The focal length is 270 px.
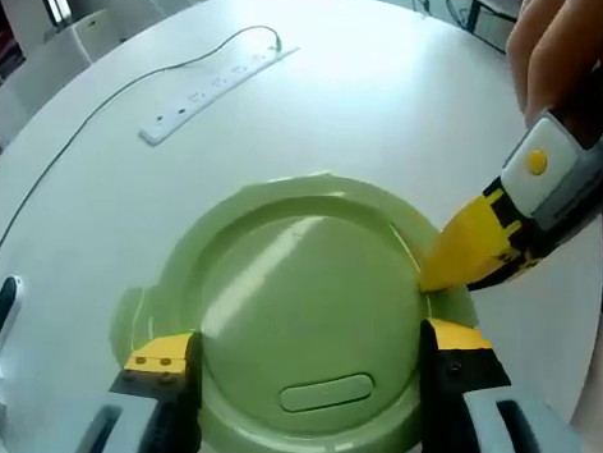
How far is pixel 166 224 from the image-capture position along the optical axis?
23.3 centimetres

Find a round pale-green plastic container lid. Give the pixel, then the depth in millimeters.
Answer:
(304, 307), 127 millimeters

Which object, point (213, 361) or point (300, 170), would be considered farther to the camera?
point (300, 170)

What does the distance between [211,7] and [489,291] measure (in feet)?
3.167

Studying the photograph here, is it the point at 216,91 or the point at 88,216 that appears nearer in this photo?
the point at 88,216

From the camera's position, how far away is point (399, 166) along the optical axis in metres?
0.252

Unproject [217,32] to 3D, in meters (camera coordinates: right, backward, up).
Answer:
(-0.185, -0.462, 0.422)

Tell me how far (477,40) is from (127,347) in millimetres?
832

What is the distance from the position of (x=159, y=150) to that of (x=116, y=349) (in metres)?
0.239

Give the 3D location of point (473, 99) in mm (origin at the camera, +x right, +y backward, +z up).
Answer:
(257, -313, 190)

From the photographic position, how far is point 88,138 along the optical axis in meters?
0.319

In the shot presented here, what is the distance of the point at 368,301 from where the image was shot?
0.414ft

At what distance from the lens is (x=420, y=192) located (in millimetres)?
237

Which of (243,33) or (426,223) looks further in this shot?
(243,33)

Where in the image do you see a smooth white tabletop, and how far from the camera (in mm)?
(400,96), 310 mm

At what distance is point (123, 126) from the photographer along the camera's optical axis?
319 millimetres

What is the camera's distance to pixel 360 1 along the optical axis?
21.76 inches

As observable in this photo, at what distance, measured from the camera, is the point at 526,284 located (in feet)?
0.603

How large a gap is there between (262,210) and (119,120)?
35.1 cm
